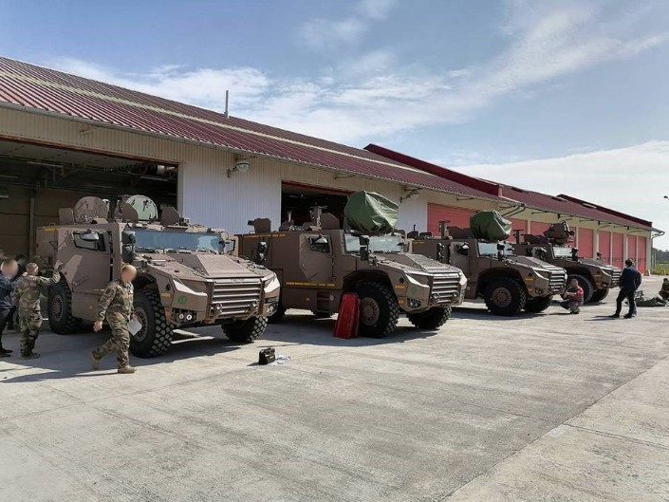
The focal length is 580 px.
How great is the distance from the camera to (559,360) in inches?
310

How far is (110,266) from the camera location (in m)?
8.22

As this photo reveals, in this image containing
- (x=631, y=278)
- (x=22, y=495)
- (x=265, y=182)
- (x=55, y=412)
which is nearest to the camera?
(x=22, y=495)

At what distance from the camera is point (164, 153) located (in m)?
13.6

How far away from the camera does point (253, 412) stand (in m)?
5.15

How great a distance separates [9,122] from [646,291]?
24406mm

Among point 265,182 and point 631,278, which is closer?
point 631,278

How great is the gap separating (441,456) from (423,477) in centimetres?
41

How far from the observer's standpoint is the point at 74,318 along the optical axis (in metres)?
9.22

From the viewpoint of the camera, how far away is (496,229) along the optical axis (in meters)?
14.5

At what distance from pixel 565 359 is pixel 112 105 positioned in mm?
11566

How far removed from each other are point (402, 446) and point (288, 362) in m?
3.36

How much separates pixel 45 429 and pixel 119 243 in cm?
391

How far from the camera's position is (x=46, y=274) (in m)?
10.0

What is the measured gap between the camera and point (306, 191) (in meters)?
19.3

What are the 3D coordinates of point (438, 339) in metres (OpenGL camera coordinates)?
(1.76, -1.49, -9.79)

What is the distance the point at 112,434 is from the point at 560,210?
30.0m

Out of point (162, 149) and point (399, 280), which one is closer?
point (399, 280)

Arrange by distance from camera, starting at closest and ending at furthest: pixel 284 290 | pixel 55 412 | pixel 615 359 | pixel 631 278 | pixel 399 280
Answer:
pixel 55 412 → pixel 615 359 → pixel 399 280 → pixel 284 290 → pixel 631 278

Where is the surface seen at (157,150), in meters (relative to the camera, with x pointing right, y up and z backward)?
(-4.12, 2.35, -13.54)

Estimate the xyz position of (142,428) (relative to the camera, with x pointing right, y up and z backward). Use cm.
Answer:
(-154, -142, -464)

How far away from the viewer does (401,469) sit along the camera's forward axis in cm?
386
